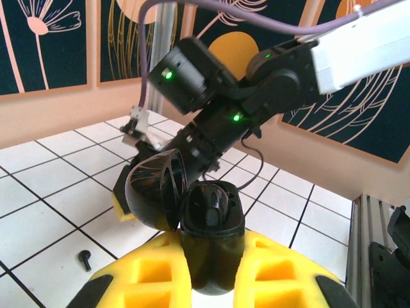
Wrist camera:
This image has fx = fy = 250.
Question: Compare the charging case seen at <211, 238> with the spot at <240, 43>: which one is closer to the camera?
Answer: The charging case seen at <211, 238>.

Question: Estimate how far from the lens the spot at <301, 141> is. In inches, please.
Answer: 28.9 inches.

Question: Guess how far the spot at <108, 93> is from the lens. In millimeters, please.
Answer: 753 millimeters.

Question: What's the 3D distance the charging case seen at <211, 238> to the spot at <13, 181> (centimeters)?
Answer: 53.2 centimeters.

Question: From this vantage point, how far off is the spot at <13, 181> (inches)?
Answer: 18.3 inches.

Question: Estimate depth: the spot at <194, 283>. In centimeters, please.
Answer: 7.7 centimeters.

